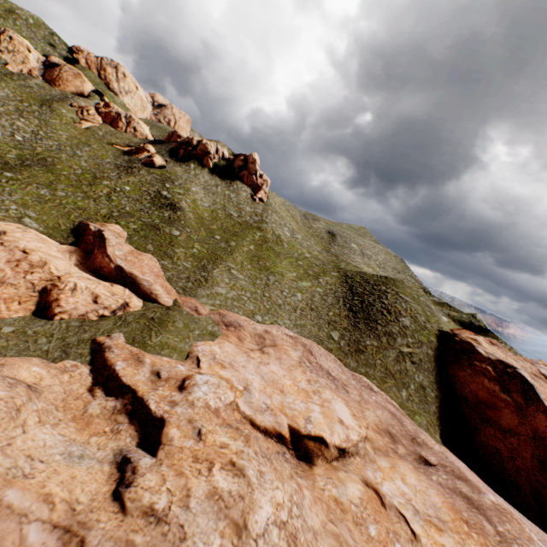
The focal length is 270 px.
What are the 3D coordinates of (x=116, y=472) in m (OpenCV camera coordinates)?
(-7.17, 9.09, 12.51)

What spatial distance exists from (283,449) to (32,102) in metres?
77.6

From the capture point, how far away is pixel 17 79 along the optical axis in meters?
58.7

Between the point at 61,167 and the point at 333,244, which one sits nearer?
the point at 61,167

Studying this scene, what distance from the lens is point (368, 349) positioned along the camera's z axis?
3353 cm

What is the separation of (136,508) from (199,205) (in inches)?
1801

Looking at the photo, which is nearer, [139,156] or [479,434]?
[479,434]

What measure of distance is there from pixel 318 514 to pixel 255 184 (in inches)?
2417

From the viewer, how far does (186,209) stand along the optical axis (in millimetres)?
46469

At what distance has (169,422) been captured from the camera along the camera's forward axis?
1520cm

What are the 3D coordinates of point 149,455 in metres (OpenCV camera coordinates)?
(-6.24, 9.17, 13.81)

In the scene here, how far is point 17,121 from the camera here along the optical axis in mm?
49562

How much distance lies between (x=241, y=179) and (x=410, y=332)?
159ft

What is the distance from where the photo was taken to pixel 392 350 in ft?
112

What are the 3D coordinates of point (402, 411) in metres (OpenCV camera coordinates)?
(12.72, 13.56, 26.88)

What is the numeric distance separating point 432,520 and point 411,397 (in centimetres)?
1451

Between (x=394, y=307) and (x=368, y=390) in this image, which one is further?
(x=394, y=307)

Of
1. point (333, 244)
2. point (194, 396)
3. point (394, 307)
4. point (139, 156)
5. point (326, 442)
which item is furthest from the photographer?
point (333, 244)

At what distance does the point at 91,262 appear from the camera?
97.7 ft

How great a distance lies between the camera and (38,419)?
539 inches

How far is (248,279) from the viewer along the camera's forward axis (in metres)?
37.6

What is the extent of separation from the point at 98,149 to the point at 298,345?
184 ft

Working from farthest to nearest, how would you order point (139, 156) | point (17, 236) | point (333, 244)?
point (333, 244) → point (139, 156) → point (17, 236)
